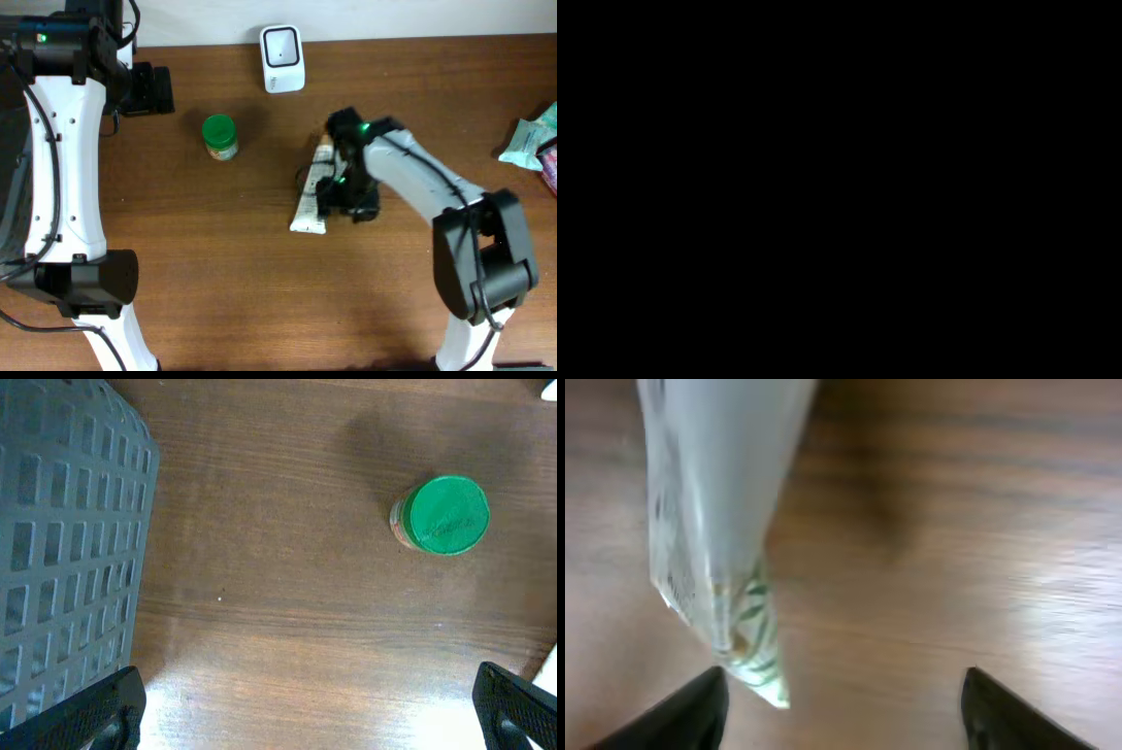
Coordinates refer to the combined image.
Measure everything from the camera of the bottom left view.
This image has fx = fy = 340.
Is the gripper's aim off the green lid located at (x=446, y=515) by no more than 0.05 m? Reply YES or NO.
NO.
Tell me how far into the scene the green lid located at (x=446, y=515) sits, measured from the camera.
0.277 m or so.
